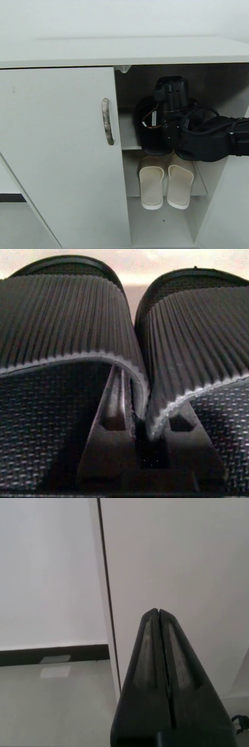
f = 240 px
1. Which one is farther, camera-wise: the spot at pixel [122, 592] or the dark skirting strip at pixel [4, 659]?
The dark skirting strip at pixel [4, 659].
2. How far away from the viewer does the spot at pixel [8, 532] sit (centimeters)?
61.8cm.
3. Need depth of the spot at pixel [59, 553] from the camera. Report lengths in centimeters.
65.9cm.
4. Under 20cm from the camera, the spot at pixel [132, 561]? Write 1 for yes and 0 for no.
0
5. Verify: the spot at pixel [6, 720] has smaller depth from the camera than the spot at pixel [190, 553]. Write 1 for yes and 0 for no.
0
